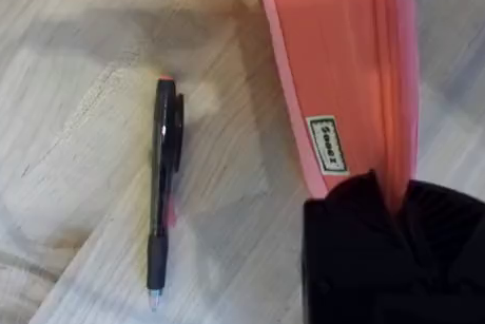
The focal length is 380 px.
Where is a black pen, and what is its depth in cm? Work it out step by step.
Location: (165, 192)
Opposite edges: (159, 296), (170, 79)
Size in the image = sqrt((170 - 159)**2 + (296 - 79)**2) = 217 px
True size ~ 13.3 cm
Distance from the camera = focal length * true size / size in the image = 380 * 13.3 / 217 = 23.3 cm
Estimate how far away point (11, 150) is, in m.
0.21
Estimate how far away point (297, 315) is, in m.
0.28
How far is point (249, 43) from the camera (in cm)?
24.0
